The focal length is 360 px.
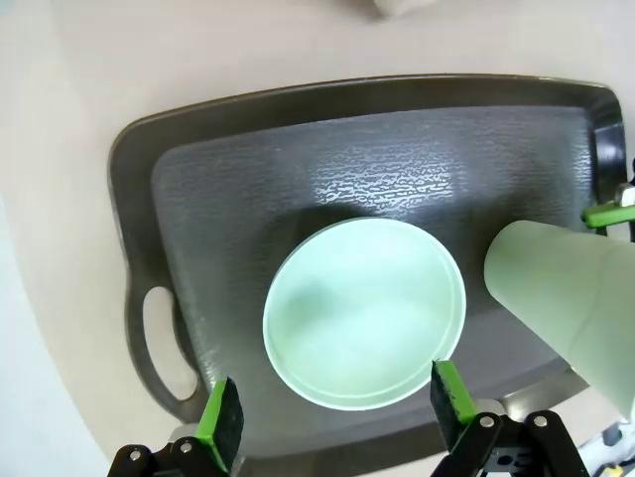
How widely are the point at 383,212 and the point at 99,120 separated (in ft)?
0.68

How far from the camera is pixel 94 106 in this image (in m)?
0.20

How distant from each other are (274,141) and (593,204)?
1.030ft

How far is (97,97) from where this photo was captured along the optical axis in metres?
0.20

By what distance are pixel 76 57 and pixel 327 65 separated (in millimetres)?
179

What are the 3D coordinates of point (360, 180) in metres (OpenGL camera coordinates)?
(0.032, 0.044, -0.237)

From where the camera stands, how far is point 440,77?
0.761ft

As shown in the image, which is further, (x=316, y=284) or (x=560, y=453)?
(x=316, y=284)

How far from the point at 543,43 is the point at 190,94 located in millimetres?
302

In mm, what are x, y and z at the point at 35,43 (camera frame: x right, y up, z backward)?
(-207, 151, -179)

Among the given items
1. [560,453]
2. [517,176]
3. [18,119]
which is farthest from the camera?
[517,176]

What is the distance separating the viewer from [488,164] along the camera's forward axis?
253 mm

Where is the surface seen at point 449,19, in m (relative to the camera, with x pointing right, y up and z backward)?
(0.106, 0.174, -0.225)

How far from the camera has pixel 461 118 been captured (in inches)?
9.48

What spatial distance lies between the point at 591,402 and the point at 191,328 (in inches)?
21.72

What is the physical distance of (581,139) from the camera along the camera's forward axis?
264 millimetres

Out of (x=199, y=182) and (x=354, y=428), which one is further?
(x=354, y=428)

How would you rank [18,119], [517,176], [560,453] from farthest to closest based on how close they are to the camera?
[517,176], [18,119], [560,453]

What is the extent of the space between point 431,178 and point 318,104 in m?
0.10

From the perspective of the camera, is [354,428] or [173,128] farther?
[354,428]

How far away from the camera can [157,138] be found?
0.21 m

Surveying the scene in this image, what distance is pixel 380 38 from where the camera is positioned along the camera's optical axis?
0.22m

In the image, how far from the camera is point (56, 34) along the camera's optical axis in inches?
7.12
